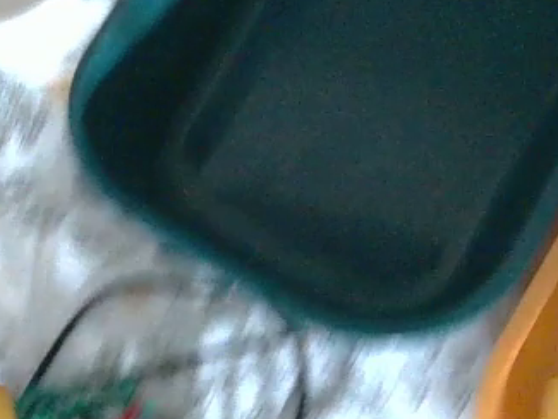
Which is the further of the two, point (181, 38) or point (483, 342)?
point (181, 38)

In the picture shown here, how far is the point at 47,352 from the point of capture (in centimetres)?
28.0

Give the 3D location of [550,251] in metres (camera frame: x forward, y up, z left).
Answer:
(0.191, -0.012, -0.077)

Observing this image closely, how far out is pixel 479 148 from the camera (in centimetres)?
26.3

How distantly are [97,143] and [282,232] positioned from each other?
3.20 inches

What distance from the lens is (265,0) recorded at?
297mm

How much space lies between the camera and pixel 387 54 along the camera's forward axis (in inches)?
11.05

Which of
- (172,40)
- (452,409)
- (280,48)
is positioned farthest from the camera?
(280,48)

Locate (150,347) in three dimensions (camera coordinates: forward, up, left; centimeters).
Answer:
(27.3, -5.5, 5.2)

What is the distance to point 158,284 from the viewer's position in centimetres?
27.9

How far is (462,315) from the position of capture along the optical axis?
191 mm

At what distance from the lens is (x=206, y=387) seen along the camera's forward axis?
265 mm

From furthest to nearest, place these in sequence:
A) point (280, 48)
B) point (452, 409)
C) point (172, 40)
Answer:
point (280, 48) → point (172, 40) → point (452, 409)

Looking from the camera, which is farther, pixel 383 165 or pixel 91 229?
pixel 91 229

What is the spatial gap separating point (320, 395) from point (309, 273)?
45 mm

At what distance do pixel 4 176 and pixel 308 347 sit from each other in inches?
6.28

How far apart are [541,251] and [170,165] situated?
0.153 meters

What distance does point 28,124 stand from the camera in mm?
310

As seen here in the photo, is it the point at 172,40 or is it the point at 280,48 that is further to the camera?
the point at 280,48

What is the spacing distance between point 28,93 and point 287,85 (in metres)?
0.127

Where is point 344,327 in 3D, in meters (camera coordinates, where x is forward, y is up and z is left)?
(0.199, -0.034, -0.019)

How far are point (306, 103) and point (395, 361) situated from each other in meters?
0.109

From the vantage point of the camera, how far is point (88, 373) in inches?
10.81
